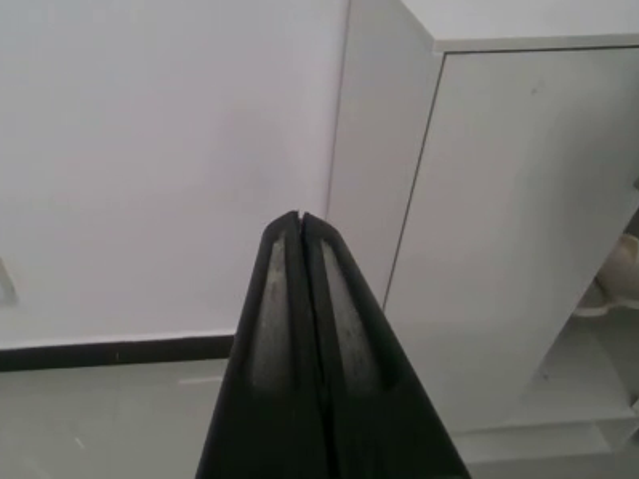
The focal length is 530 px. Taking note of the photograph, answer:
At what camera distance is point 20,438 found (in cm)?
94.6

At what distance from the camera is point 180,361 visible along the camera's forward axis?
110.7 centimetres

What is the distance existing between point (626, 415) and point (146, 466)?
0.897 metres

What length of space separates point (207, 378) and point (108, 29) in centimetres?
71.9

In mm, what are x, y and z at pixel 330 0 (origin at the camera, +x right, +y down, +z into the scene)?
(12, -316, 701)

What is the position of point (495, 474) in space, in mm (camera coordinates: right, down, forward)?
(344, 466, 1056)

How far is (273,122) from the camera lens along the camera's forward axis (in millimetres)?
795

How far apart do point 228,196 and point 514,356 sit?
511 mm

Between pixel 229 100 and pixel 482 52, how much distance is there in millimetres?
410

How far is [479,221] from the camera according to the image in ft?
1.933

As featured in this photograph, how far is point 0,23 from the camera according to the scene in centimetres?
62.4

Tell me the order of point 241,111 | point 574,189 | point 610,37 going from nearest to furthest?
point 610,37 → point 574,189 → point 241,111

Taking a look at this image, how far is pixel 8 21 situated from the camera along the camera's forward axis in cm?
62.5

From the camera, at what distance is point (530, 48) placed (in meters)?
0.461

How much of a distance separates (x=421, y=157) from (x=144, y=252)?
58.2cm

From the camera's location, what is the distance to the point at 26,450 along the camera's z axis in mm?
933

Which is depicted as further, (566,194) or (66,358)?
(66,358)

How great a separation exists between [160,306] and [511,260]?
0.665 metres

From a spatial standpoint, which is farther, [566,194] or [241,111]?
[241,111]

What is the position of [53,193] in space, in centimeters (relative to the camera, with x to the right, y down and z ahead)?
(-42.9, -7.6, 79.2)

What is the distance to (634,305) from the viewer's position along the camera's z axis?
0.868m

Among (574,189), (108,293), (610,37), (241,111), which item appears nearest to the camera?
(610,37)

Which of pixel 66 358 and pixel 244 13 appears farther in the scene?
pixel 66 358
